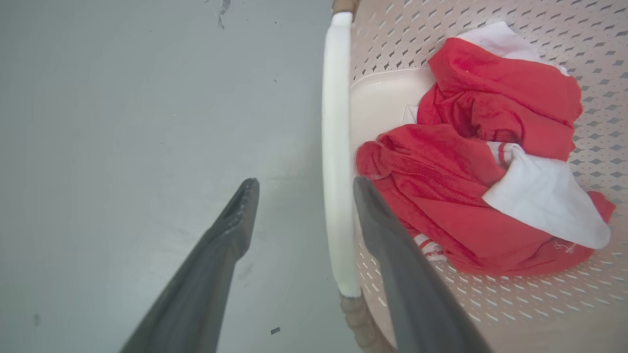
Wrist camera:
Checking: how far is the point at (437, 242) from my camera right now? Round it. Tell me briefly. Somewhere near 22 cm.
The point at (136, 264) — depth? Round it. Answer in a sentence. The camera is 29 cm from the point at (136, 264).
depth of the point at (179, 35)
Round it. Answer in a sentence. The camera is 28 cm from the point at (179, 35).
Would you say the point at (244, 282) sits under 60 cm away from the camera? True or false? true
